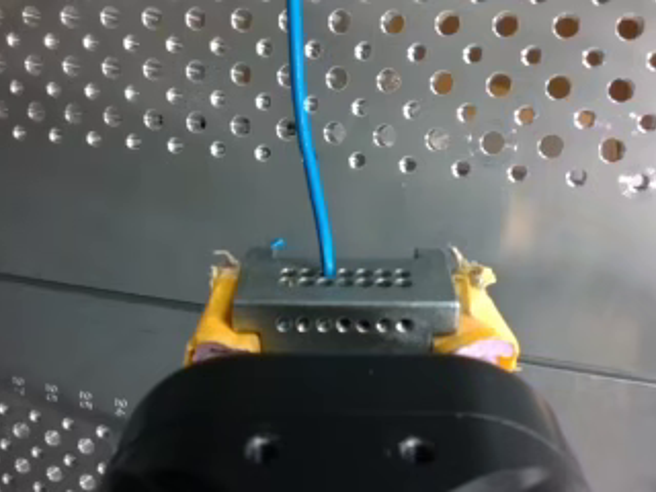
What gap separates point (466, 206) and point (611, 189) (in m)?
0.050

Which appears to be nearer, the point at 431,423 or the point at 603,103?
the point at 431,423

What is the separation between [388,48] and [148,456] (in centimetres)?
18.8

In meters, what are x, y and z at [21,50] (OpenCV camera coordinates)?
(-0.135, -0.086, 0.276)

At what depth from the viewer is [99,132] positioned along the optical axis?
0.272 meters

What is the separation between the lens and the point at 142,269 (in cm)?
27.8

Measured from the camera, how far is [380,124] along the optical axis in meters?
0.234

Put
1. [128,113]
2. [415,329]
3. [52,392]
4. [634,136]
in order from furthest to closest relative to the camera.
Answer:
1. [52,392]
2. [128,113]
3. [634,136]
4. [415,329]

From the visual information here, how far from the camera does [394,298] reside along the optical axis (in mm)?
115

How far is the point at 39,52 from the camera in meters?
0.273

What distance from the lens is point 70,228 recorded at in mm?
286

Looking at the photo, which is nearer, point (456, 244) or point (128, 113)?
point (456, 244)

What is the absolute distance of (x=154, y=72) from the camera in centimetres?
26.0

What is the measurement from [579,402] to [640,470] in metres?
0.034

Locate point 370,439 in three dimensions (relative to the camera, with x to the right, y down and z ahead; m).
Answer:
(0.005, 0.023, 0.074)

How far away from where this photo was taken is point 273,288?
0.392 feet

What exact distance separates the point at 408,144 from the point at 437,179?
0.017 m

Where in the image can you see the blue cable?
[306, 136]

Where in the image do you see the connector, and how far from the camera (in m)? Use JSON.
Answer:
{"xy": [345, 294], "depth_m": 0.116}

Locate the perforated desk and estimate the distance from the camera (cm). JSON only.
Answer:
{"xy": [575, 255], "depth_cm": 22.1}
